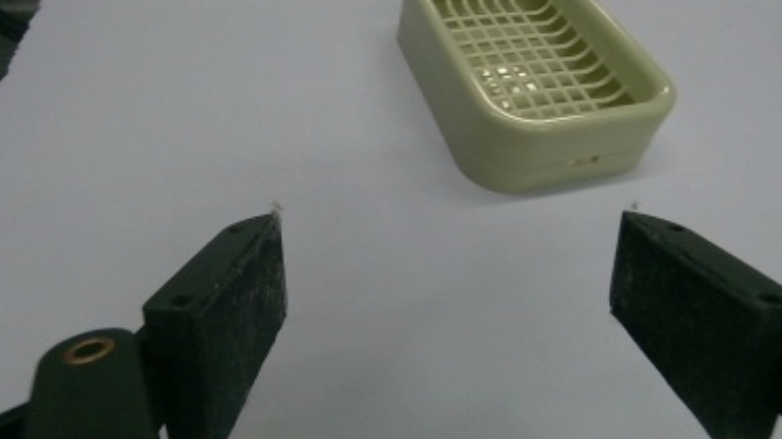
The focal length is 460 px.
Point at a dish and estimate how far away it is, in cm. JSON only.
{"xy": [532, 72], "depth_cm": 20.6}
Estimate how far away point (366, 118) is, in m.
0.199
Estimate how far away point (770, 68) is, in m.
0.250
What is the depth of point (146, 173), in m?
0.171
